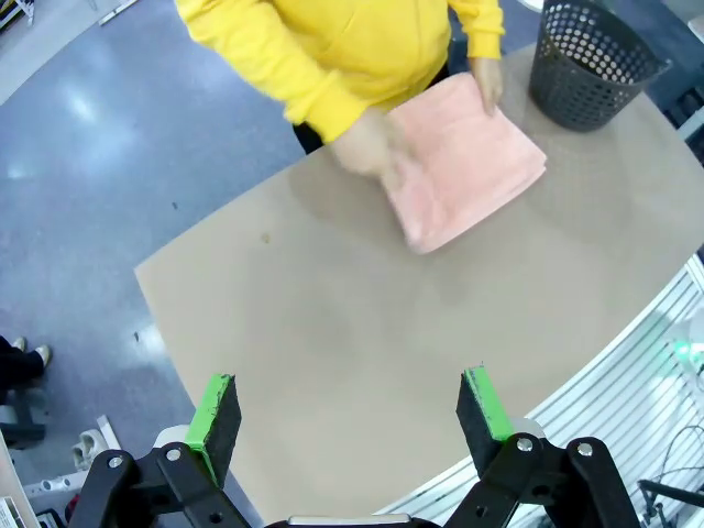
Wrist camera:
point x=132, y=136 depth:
73.1 in
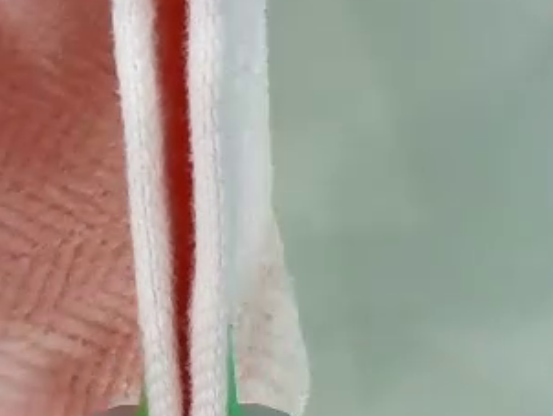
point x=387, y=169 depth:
18.6 in
